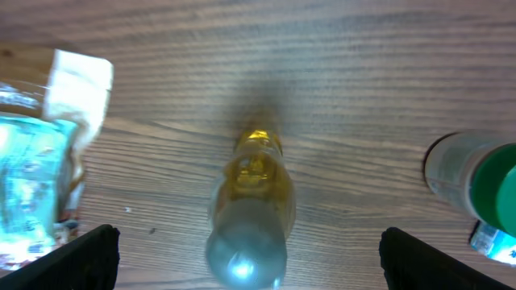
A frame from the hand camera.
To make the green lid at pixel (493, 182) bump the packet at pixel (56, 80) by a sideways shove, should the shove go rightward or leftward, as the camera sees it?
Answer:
leftward
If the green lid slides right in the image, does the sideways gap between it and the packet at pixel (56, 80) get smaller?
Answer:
no
